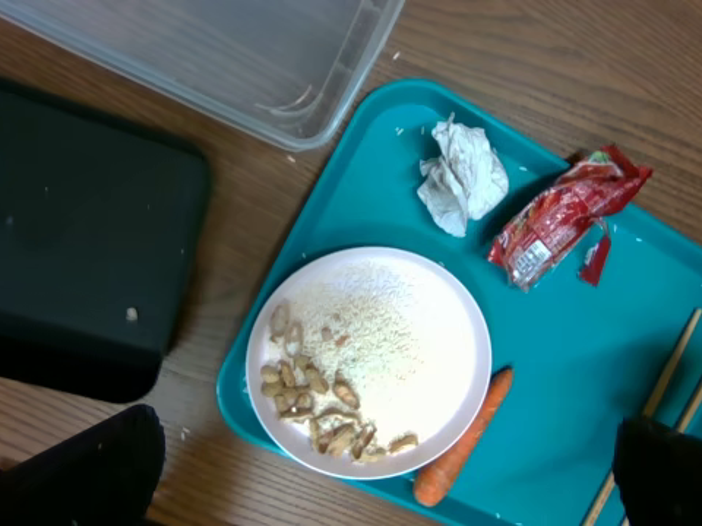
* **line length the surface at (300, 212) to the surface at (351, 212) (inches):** 1.5
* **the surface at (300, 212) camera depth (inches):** 13.6
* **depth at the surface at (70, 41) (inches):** 12.9
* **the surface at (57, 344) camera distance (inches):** 14.3
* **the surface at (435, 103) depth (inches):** 13.4
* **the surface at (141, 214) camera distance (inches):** 13.8
